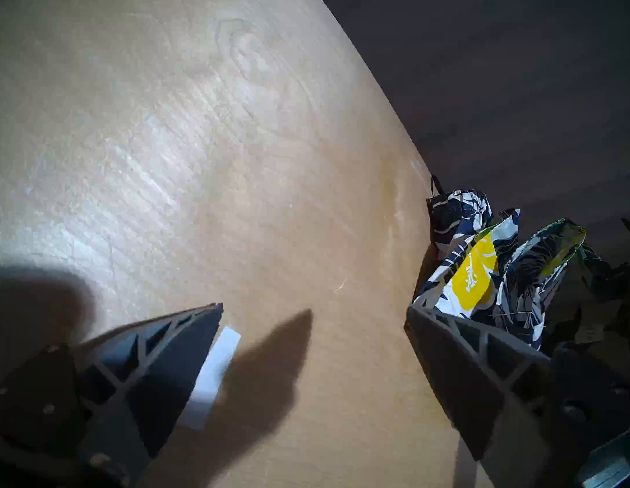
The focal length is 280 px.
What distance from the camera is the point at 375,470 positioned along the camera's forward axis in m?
0.19

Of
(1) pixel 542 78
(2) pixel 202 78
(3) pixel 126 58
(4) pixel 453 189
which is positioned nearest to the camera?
(3) pixel 126 58

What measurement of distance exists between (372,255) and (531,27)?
0.83m

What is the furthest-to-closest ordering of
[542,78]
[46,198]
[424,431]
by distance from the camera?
[542,78] > [424,431] > [46,198]

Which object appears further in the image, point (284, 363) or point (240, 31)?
point (240, 31)

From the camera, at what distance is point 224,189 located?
14.3 cm

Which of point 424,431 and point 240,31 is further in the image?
point 424,431

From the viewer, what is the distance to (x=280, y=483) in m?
0.13

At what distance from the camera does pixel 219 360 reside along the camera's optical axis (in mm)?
123

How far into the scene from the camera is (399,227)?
289mm

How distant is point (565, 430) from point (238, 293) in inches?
5.11

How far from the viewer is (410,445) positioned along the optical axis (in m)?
0.23

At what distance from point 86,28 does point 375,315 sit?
0.25m

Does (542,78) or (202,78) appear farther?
(542,78)

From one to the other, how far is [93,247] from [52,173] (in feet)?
0.10

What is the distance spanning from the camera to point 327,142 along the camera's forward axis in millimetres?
222

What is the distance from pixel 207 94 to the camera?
145 millimetres

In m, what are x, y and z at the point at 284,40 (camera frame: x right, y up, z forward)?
(-0.025, 0.164, 0.207)

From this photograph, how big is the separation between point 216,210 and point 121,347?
0.08 meters

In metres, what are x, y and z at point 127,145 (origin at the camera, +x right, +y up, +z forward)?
(-0.080, 0.041, 0.110)

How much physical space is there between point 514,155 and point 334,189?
0.93 meters

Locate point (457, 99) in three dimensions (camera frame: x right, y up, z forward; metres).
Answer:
(0.437, 0.441, 0.786)

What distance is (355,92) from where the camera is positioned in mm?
281
